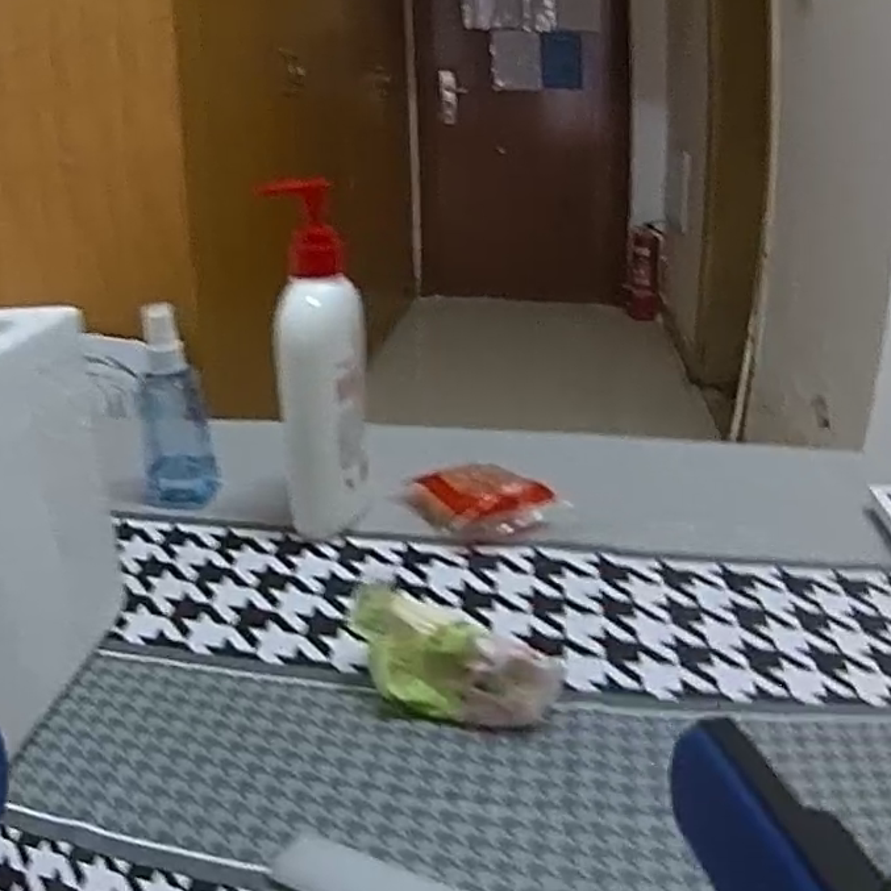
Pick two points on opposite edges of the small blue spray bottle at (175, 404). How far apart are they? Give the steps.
Actual size: about 12.9 cm
Edges: (168, 305), (184, 507)
Size in pixels = sqrt((184 - 168)^2 + (507 - 305)^2) = 203 px
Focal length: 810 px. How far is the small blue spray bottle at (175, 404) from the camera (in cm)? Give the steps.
Distance from the camera = focal length * actual size / size in pixels = 810 * 12.9 / 203 = 51.5 cm
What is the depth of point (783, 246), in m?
1.673
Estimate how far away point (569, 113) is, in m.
3.350
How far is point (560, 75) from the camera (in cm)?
327.6
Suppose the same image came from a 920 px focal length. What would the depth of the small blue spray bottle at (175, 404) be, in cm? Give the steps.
Distance from the camera = focal length * actual size / size in pixels = 920 * 12.9 / 203 = 58.5 cm
